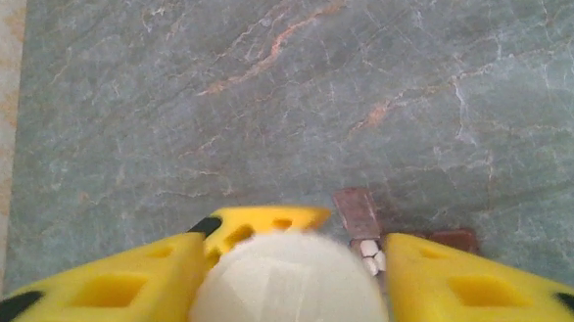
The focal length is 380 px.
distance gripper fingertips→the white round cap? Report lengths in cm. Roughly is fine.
2
